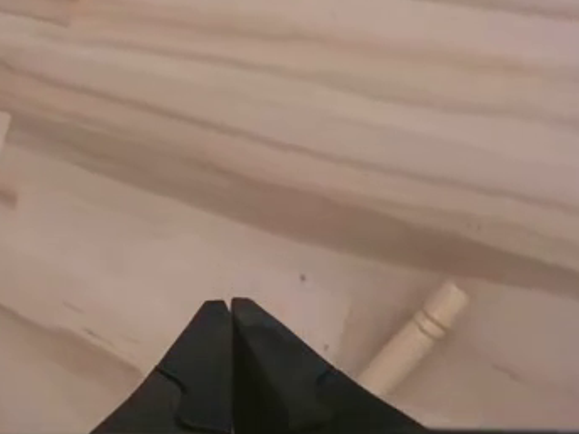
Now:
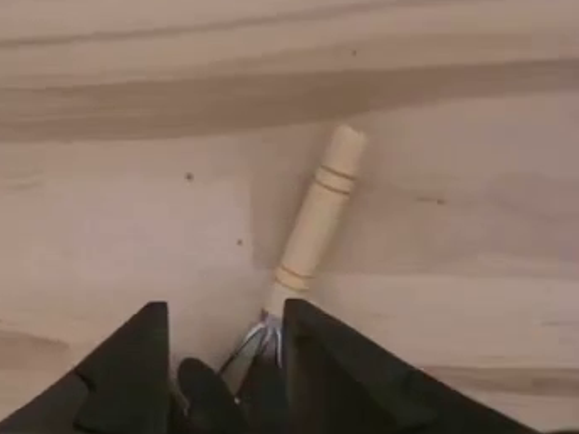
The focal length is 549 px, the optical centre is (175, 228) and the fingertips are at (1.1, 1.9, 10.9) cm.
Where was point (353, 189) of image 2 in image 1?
[441, 338]
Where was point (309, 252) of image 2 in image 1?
[389, 377]
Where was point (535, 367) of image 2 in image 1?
out of view
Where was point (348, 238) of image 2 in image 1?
[421, 378]
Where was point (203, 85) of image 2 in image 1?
[339, 208]
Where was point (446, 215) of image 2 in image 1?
[517, 389]
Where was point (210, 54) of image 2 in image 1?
[353, 186]
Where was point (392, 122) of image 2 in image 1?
[491, 293]
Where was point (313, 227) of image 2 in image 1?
[398, 357]
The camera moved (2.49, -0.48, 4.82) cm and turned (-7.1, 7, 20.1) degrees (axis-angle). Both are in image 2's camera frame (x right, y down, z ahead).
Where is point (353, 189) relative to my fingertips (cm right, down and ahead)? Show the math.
Same point in image 1: (441, 338)
Lens distortion: small, but the parallax is too slight for a reliable depth
Depth ≈ 24.9 cm
Right of the camera = (x - centre x) · depth / focal length = (353 - 175) · 24.9 / 549 = 8.1 cm
Down from the camera = (y - centre y) · depth / focal length = (189 - 228) · 24.9 / 549 = -1.8 cm
From the fingertips = (right, down, depth) - fingertips = (8.1, -1.8, 24.9) - (1.1, 1.9, 10.9) = (7.0, -3.7, 14.0) cm
If I closed now, would that point be between the fingertips? no
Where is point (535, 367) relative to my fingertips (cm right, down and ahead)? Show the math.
Same point in image 1: out of view, so can't triangulate
Depth ≈ 24.4 cm
Right of the camera ≈ 16.2 cm
Down from the camera ≈ 6.2 cm
From the fingertips = (right, down, depth) - fingertips = (16.2, 6.2, 24.4) - (1.1, 1.9, 10.9) = (15.1, 4.3, 13.5) cm
If I closed now, would that point be between the fingertips? no
